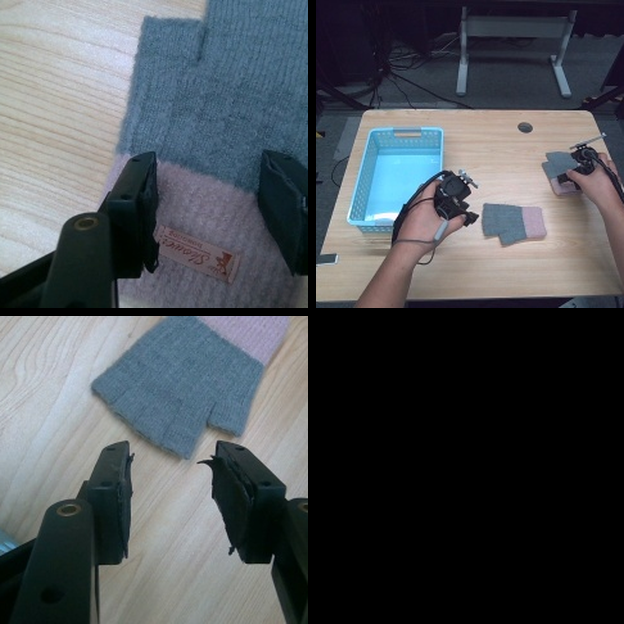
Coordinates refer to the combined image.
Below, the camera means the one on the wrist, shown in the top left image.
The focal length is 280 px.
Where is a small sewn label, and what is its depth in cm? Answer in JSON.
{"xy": [197, 254], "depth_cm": 11.7}
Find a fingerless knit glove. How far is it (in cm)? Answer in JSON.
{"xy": [274, 96], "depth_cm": 12.0}
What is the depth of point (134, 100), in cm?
12.9
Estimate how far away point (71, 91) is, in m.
0.133
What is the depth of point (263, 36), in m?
0.126
